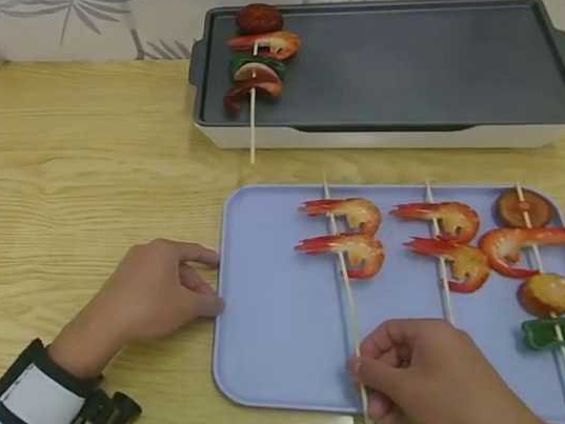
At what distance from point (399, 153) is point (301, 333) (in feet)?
0.766

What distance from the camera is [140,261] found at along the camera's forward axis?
0.426 meters

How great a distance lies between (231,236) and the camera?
517 mm

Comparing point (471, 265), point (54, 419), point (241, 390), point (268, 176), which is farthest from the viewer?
point (268, 176)

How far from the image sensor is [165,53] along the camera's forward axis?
0.652 meters

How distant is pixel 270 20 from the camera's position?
56.3cm

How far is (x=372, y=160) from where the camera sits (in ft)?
1.905

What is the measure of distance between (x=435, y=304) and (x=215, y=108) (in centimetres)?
28.2

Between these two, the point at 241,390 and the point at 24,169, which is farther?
the point at 24,169

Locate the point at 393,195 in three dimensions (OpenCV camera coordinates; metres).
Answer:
(0.104, -0.020, 0.541)

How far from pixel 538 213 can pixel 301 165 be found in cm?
21.8

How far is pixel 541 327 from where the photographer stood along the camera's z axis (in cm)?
47.8

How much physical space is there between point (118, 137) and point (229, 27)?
0.618 ft

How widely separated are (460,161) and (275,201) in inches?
7.58

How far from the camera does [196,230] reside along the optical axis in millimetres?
535

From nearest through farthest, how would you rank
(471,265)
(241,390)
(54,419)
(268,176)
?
(54,419), (241,390), (471,265), (268,176)

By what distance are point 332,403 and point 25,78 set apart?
54.0 cm

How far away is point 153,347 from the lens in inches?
19.14

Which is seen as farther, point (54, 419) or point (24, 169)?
point (24, 169)

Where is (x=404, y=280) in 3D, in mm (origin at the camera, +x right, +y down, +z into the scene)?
(103, 63, 506)

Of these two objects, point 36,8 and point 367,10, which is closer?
point 36,8

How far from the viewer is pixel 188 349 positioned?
1.575ft

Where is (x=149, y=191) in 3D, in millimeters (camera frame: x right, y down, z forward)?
(-140, -23, 564)
